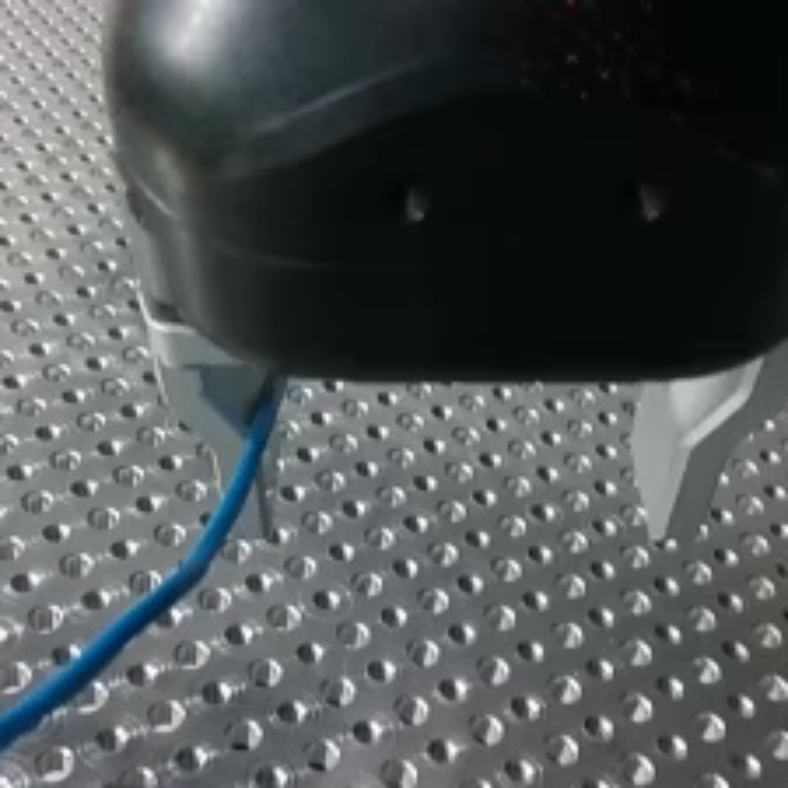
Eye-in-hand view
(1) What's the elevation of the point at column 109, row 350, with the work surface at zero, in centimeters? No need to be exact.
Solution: around 0 centimetres
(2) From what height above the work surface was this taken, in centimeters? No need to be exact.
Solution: around 23 centimetres
